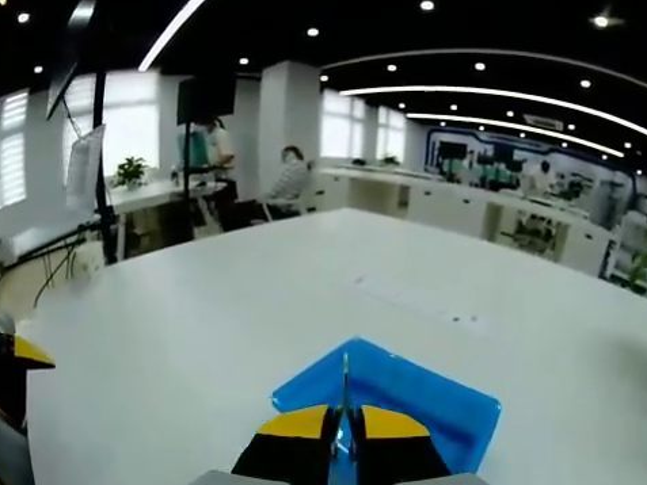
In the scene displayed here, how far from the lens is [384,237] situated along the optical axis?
81.7cm

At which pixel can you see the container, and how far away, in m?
[440, 407], 0.223 m

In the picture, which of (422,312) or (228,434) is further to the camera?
(422,312)

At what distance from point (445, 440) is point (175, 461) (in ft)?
0.82

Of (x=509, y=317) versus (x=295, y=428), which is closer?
(x=295, y=428)

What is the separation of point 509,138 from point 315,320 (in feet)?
17.67

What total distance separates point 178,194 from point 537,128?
546.5 centimetres

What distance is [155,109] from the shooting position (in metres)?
3.48

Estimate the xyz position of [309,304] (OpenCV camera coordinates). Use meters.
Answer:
(-0.022, 0.099, 0.456)

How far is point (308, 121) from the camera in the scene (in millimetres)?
4052

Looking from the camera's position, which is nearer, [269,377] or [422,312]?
[269,377]

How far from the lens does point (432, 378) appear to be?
0.23m

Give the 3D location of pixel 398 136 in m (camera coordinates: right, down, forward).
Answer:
(1.460, -2.164, 5.364)

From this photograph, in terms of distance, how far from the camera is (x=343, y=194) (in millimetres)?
3321

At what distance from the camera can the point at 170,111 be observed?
366.2cm

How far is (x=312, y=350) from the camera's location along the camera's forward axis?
344 millimetres

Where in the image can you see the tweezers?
[345,386]

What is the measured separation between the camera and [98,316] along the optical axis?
1.214 feet

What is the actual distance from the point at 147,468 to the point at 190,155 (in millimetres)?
1820
